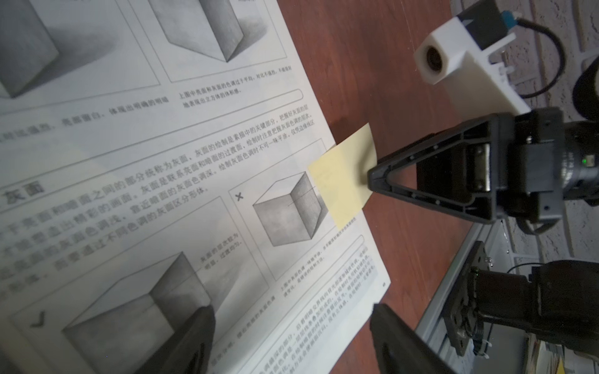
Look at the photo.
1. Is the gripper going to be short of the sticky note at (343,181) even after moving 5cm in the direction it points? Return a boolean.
true
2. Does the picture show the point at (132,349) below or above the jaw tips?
below
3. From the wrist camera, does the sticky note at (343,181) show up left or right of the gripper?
right
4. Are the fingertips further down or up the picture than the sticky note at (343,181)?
down
